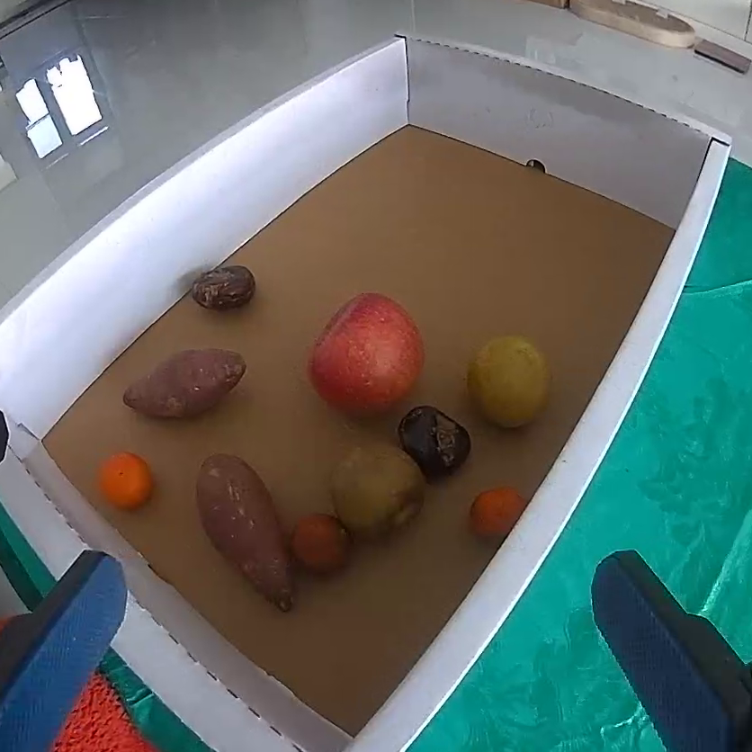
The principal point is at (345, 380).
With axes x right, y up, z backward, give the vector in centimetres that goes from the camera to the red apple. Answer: (0.6, 2.2, -27.7)
